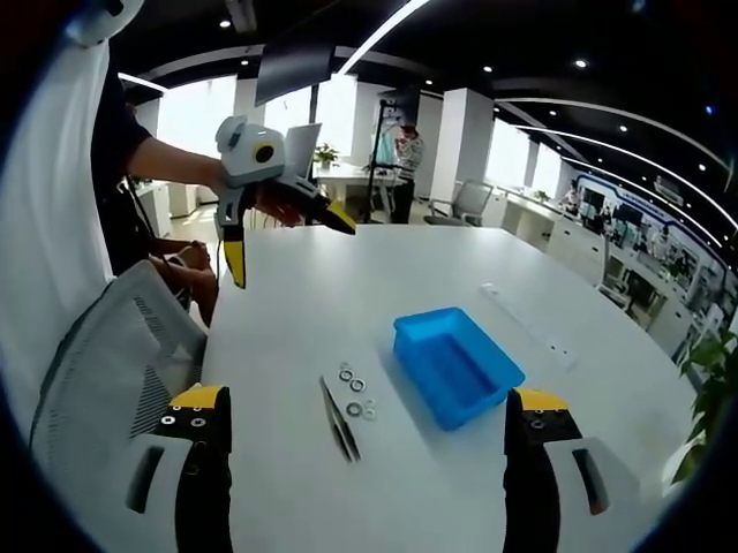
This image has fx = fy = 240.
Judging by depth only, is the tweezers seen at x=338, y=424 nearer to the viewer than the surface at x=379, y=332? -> yes
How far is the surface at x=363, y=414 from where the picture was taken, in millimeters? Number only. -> 256
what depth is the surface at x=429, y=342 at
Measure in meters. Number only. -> 0.371
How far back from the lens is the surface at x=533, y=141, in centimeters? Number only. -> 415.3
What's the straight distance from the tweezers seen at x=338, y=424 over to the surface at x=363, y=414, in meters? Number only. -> 0.033
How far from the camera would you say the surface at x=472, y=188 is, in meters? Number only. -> 2.371
